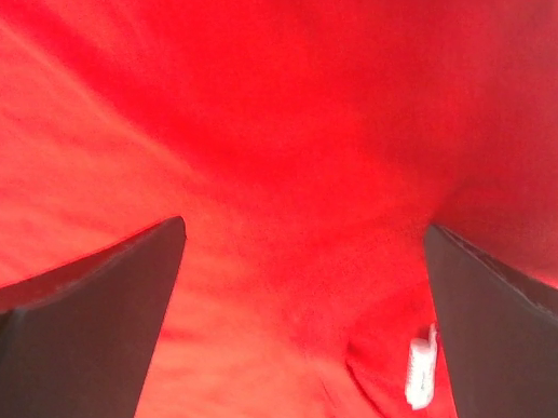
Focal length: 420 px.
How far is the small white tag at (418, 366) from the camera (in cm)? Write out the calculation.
Physical size ≈ 1.1 cm
Endpoints: (408, 366), (435, 368)
Size in pixels = √((435 − 408)² + (368 − 366)²) = 27 px
Distance = focal length × physical size / size in pixels = 420 × 1.1 / 27 = 17.1 cm
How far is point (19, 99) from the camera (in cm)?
18.6
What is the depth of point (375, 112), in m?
0.13
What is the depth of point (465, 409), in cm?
11.3
